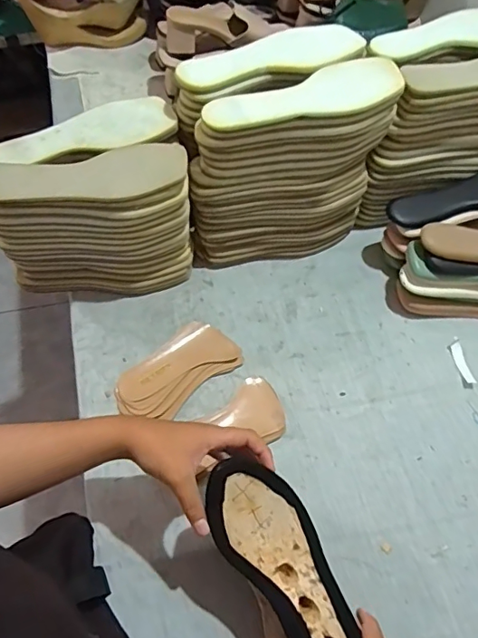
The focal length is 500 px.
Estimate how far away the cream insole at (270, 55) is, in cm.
61.4
